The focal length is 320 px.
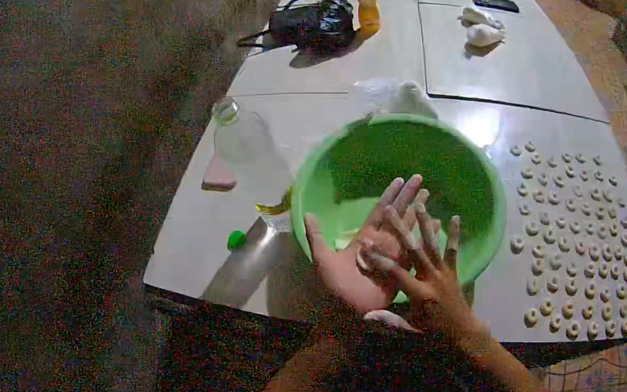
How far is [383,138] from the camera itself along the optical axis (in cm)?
48.8

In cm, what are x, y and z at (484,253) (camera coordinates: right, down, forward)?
(22.1, 7.3, 36.9)

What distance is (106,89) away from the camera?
1.999 feet

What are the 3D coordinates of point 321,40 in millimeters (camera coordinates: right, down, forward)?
(22, -420, 797)

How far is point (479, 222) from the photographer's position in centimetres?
38.9

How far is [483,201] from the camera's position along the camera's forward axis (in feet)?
1.299

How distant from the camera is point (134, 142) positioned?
59.6cm

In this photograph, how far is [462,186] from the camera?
0.421 metres

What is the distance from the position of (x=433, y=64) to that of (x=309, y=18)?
38.7 cm

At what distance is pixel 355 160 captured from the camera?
50.2 centimetres

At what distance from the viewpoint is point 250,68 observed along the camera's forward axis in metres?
0.841

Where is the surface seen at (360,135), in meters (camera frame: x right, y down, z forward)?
(0.074, -0.096, 0.502)

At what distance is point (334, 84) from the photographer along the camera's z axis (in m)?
0.709
